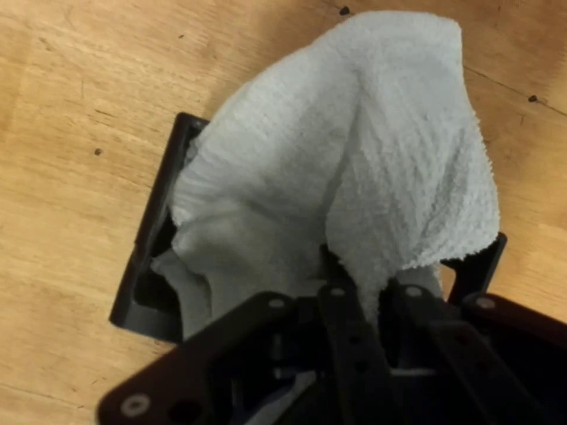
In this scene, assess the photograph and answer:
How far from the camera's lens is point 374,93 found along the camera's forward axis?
0.15 metres

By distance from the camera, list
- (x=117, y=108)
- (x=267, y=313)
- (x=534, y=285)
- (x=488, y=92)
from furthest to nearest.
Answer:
1. (x=534, y=285)
2. (x=488, y=92)
3. (x=117, y=108)
4. (x=267, y=313)

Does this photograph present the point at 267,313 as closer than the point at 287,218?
Yes

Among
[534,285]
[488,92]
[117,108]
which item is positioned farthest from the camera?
[534,285]

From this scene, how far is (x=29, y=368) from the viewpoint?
0.28 m

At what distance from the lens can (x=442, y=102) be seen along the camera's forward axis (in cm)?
14.4

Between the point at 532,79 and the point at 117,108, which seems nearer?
the point at 117,108

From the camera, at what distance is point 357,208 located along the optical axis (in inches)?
5.82

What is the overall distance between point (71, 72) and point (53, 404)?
0.21m

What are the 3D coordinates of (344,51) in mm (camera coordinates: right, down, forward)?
(21, -56, 152)

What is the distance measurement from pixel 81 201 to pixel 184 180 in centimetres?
13.7

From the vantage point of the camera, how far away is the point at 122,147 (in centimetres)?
27.0

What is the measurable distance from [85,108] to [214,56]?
85 millimetres

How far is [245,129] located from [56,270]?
184 millimetres

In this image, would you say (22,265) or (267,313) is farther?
(22,265)

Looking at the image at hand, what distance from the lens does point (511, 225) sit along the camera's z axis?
320mm

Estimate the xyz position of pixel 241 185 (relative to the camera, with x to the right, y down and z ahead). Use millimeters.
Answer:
(-16, -11, 167)

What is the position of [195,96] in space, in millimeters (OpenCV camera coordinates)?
(-56, -73, 273)

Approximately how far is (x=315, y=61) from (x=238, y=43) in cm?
13.4

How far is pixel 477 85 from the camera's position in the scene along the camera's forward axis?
0.987 feet

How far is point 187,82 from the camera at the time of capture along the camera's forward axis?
271mm

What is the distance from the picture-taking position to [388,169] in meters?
0.14

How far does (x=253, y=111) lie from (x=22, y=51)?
0.18m
